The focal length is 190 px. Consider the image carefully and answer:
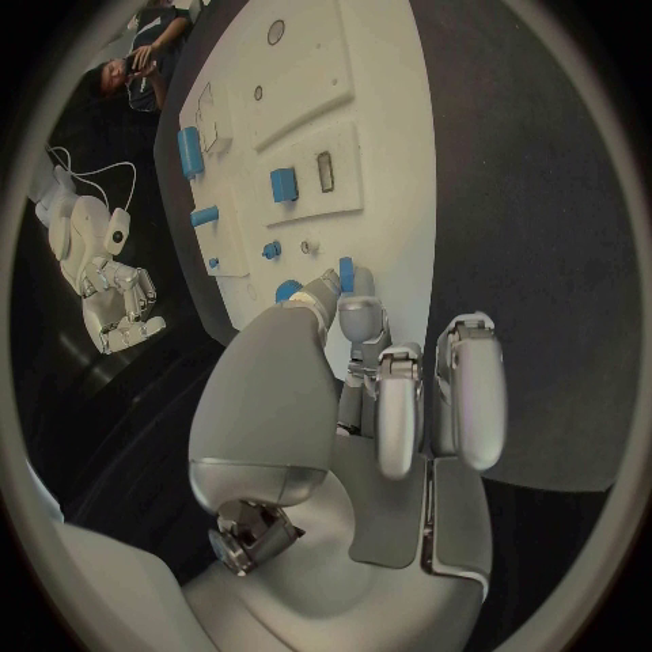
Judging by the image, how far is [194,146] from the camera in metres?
0.169

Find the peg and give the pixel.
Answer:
(347, 273)
